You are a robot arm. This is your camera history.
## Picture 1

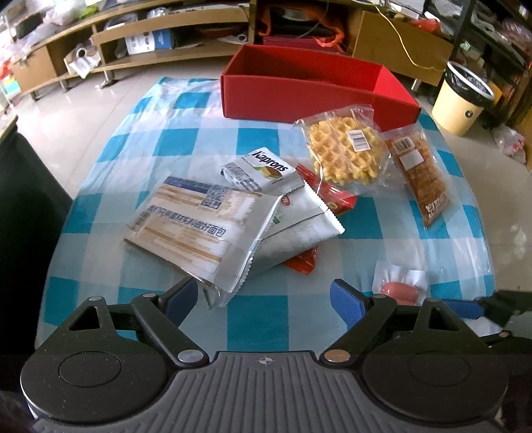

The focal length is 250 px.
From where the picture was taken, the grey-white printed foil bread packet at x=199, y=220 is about 0.208 m away.
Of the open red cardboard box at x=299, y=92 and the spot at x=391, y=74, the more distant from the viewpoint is the spot at x=391, y=74.
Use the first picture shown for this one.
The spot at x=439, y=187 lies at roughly 0.264 m from the camera.
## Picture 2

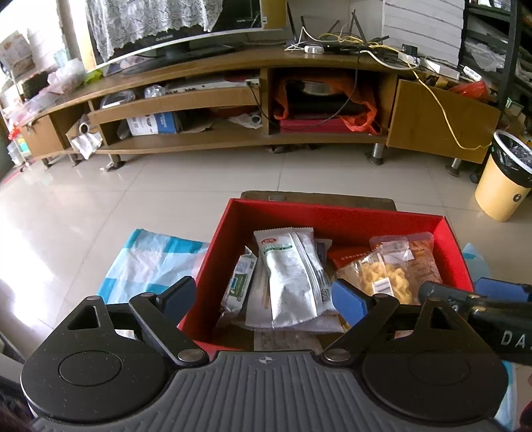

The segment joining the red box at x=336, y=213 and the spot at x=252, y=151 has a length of 0.730 m.
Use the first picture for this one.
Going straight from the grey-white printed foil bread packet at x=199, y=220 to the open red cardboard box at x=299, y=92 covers 0.214 m.
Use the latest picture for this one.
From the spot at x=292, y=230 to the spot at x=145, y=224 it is 0.606 m.
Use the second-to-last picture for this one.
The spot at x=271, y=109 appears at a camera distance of 0.317 m.
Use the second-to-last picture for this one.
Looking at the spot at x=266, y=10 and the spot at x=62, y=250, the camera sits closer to the spot at x=62, y=250.
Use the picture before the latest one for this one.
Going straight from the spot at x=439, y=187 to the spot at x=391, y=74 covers 0.235 m.
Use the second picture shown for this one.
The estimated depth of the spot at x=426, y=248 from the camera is 0.255 m.
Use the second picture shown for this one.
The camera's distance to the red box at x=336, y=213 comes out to 0.290 m.
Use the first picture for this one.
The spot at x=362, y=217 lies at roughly 0.267 m from the camera.
